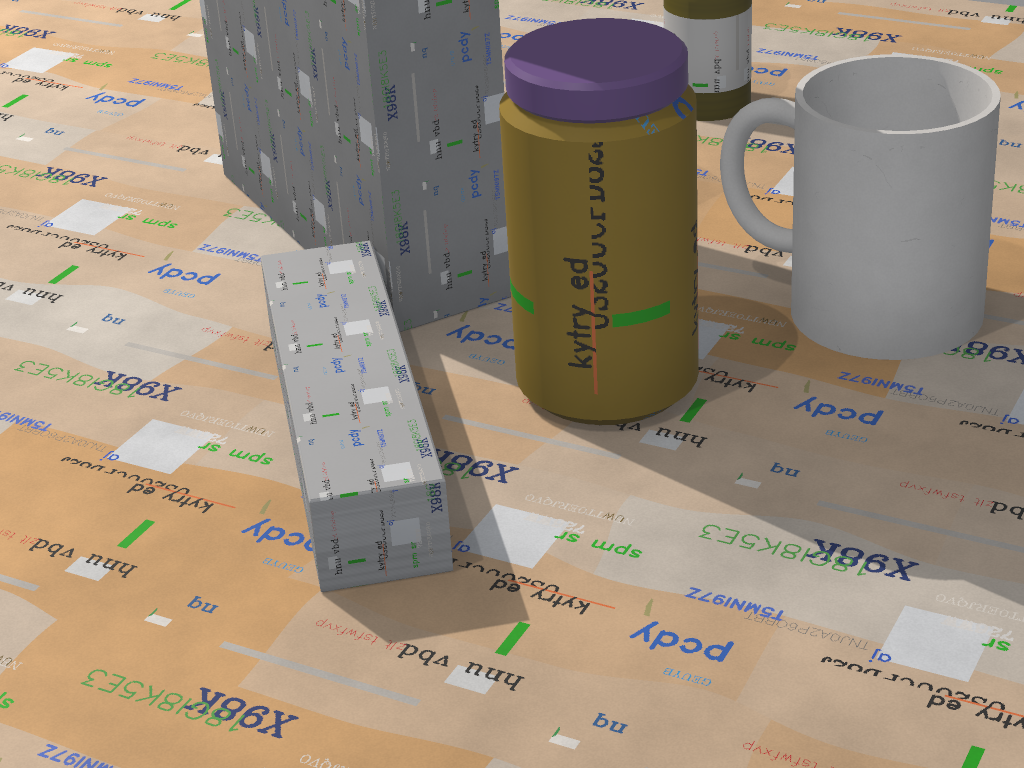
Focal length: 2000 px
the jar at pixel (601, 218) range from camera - 28 in
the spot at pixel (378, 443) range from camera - 27 in
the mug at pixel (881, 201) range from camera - 30 in
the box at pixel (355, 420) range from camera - 28 in
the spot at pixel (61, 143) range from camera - 40 in
